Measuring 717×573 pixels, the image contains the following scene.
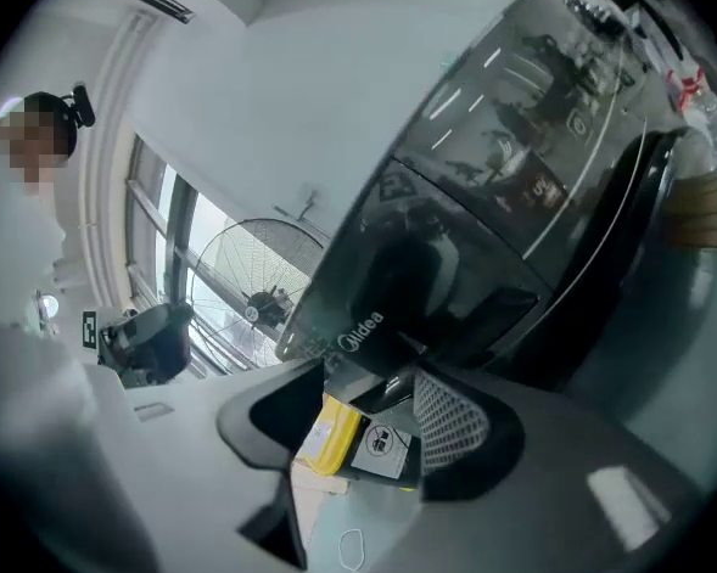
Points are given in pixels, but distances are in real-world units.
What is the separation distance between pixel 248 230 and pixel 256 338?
4.085 ft

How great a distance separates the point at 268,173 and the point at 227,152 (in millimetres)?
355

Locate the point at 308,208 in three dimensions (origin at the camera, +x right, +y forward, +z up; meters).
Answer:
(-0.245, 0.835, 0.375)

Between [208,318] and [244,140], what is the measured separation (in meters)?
2.000

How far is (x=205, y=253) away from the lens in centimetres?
151.9

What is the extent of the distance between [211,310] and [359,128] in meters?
2.264

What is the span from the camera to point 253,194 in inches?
34.01

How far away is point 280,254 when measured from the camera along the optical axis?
3.189 feet

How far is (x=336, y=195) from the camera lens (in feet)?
2.597

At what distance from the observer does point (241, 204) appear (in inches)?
35.58

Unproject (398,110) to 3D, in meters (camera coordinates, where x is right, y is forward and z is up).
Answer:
(0.165, 0.577, 0.751)

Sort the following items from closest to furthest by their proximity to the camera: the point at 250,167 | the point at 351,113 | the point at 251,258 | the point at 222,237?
the point at 351,113 → the point at 250,167 → the point at 251,258 → the point at 222,237

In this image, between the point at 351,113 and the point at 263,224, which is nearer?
the point at 351,113

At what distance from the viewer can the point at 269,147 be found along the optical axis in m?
0.743

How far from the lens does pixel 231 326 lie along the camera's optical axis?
180.0 cm

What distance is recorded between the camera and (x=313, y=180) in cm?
78.2

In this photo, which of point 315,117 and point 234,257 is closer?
point 315,117
